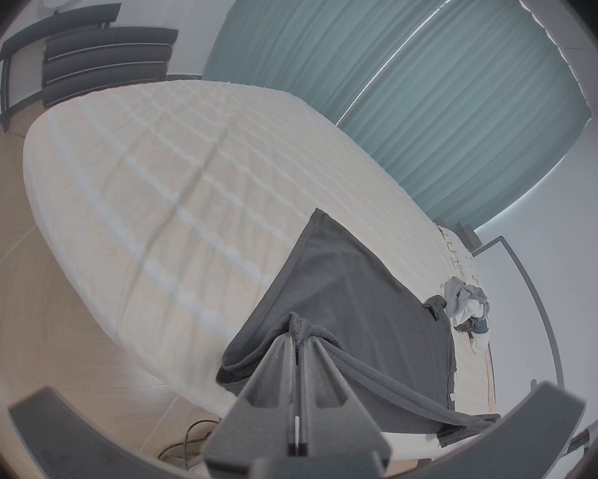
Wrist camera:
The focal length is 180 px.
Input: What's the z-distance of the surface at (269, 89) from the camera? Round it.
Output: Approx. 33 inches
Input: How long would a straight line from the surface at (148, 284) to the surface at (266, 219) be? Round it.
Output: Approx. 7 inches
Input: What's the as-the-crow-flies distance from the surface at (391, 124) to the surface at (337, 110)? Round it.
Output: Approx. 19 inches
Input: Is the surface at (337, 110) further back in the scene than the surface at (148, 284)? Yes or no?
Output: Yes
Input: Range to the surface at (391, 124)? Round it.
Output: Approx. 50 inches
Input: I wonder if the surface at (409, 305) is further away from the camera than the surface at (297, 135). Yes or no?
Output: No
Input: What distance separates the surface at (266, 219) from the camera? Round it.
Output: Approx. 11 inches
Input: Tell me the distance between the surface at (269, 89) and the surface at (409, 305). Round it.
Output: Approx. 47 inches
